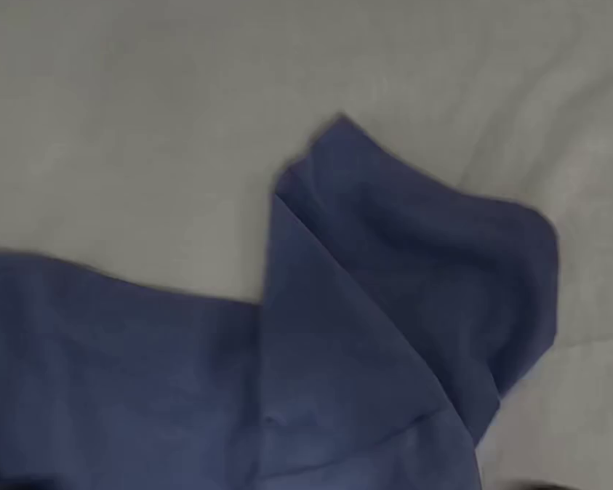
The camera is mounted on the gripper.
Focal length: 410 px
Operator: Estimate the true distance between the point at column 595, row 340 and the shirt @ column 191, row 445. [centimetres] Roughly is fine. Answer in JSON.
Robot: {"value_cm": 21}
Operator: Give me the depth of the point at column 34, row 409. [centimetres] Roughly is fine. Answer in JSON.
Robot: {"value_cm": 18}
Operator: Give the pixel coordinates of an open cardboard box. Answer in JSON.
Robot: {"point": null}
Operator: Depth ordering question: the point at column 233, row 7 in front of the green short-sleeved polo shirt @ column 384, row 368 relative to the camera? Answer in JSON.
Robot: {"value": null}
